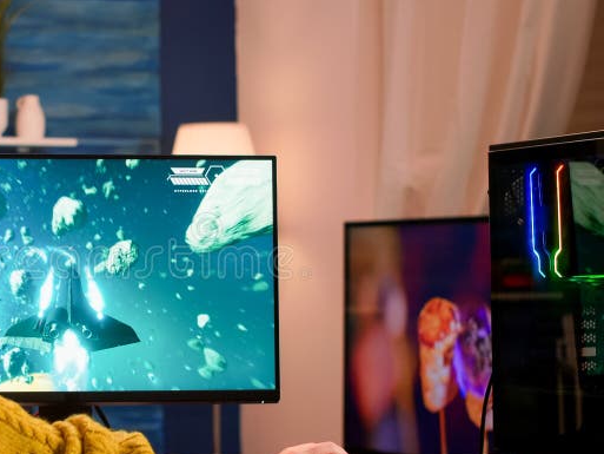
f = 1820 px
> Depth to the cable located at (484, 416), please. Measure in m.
2.78 m
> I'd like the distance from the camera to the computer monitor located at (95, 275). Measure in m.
2.73 m
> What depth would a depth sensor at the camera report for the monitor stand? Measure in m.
2.75 m
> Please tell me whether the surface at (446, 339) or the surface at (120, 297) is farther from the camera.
The surface at (446, 339)
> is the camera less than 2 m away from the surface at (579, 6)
No
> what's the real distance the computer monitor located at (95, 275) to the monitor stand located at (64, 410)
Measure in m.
0.21 m
